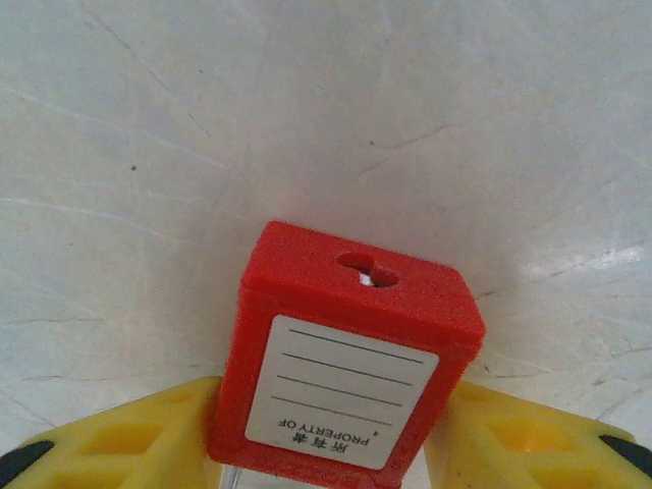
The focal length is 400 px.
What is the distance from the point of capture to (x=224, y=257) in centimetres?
8.1

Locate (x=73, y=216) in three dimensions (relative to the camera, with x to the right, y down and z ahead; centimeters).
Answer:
(-4.9, -0.6, 7.9)

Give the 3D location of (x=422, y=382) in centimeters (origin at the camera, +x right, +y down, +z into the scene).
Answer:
(1.7, 2.2, 6.5)

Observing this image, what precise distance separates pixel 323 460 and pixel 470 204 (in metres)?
0.06

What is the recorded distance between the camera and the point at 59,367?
97mm

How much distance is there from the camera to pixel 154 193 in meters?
0.07

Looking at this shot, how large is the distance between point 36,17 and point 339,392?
0.08 m

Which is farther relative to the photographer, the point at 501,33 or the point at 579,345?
the point at 579,345

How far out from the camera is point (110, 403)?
0.334 feet

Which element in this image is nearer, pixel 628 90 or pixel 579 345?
pixel 628 90

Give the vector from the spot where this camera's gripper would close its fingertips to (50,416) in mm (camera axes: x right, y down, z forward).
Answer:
(-73, 10, 13)

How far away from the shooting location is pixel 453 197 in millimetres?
72

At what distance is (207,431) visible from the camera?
77 millimetres

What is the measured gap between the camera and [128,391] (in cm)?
9.9

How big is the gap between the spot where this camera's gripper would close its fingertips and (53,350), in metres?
0.07

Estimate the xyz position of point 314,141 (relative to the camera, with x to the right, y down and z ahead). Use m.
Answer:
(-0.001, -0.018, 0.069)

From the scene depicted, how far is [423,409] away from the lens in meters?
0.07

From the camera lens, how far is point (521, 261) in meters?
0.08

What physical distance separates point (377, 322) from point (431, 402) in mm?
19

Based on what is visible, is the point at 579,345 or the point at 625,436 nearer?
the point at 625,436

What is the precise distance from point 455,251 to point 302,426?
4.3cm

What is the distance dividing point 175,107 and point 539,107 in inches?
2.38

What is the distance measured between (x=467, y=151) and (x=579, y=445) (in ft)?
0.16

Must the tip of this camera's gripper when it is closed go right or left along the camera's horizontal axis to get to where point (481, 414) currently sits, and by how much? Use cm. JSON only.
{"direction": "right", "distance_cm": 2.8}
